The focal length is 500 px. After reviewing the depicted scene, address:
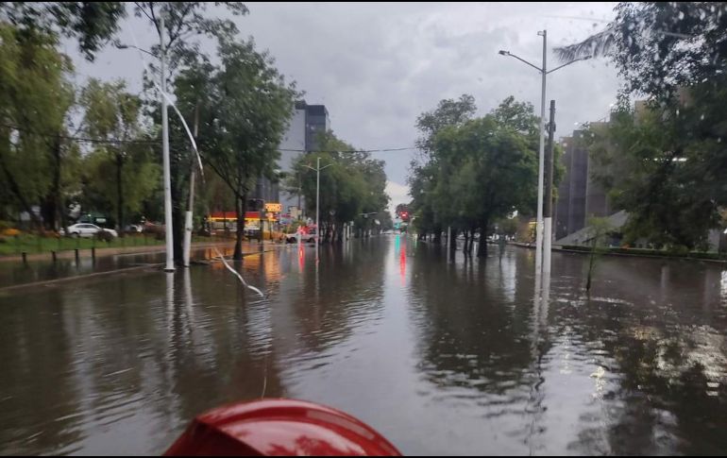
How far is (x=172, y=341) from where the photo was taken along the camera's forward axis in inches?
293

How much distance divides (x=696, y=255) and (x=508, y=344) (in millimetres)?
32875

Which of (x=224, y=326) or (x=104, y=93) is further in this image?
(x=104, y=93)

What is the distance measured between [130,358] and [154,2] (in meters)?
4.39

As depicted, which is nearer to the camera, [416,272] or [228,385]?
[228,385]

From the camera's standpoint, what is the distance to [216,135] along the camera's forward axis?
21531 mm

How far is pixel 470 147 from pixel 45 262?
23288 mm

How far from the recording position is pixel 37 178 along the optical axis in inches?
1044

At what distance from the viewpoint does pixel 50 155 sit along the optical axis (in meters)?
26.8

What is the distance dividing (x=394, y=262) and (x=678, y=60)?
20.8 meters

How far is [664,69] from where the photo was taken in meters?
5.75

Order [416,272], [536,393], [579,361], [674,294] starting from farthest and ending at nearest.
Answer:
[416,272] → [674,294] → [579,361] → [536,393]

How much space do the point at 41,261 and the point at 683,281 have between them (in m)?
27.4

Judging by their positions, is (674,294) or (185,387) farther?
(674,294)

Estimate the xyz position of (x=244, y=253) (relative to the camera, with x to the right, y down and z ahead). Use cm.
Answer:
(-766, 157, 3191)

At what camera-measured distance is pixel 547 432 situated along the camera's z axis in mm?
4102

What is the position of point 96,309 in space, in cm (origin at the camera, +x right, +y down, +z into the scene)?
(-562, 169, 1048)

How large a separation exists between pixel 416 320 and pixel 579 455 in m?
5.60

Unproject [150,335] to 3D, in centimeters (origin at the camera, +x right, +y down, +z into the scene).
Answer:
(-336, 168, 785)

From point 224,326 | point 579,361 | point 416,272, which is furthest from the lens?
point 416,272

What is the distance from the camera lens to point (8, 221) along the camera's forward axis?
29.1 metres

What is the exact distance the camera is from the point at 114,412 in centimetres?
460

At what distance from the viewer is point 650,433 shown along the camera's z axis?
415cm
